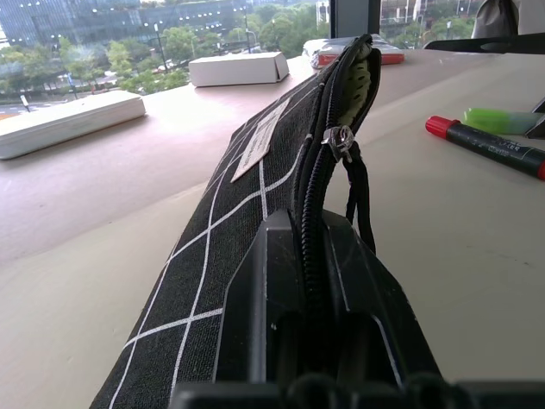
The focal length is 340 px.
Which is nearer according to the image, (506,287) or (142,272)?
(506,287)

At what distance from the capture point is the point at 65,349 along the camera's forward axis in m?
0.148

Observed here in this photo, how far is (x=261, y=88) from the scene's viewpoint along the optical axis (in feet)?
1.685

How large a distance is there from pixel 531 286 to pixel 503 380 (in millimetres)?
55

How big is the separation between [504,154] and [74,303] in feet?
0.954

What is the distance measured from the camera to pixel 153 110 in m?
0.480

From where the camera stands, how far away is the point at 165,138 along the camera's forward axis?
1.215 feet

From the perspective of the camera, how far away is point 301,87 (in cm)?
15.0

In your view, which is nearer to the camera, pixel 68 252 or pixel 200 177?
pixel 68 252

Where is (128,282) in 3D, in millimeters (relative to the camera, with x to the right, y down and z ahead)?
(-77, 42, 180)

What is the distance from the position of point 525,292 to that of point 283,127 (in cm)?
13.2

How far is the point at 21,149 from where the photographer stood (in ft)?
1.217

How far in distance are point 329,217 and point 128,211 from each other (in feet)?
0.646

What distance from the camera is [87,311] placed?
0.543 feet

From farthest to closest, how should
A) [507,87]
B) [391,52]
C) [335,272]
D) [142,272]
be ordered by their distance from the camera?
[391,52], [507,87], [142,272], [335,272]

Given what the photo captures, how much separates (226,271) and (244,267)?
3.8 cm

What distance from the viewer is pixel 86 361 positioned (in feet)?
0.461

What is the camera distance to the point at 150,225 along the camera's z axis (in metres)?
0.224

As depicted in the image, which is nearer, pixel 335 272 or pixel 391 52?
pixel 335 272

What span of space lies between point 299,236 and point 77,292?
15.4 centimetres

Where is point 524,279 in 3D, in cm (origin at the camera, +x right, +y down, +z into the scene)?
(11.9, 3.5, 15.7)

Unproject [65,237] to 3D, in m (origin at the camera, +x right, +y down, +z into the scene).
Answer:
(-0.138, 0.022, 0.223)

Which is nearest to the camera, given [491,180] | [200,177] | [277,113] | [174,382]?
[174,382]
